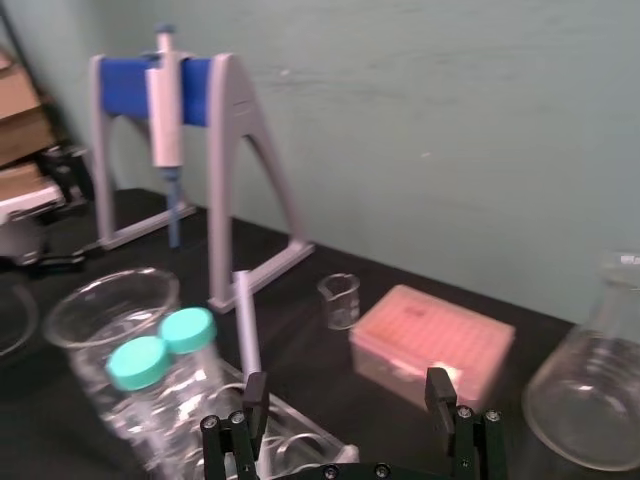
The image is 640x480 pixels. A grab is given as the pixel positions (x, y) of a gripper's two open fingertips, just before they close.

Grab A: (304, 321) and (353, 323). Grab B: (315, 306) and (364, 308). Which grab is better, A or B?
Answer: B

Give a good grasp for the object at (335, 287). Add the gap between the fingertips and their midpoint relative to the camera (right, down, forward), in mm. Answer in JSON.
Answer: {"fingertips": [[314, 308], [367, 304]], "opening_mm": 58, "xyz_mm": [18, 66, 433]}

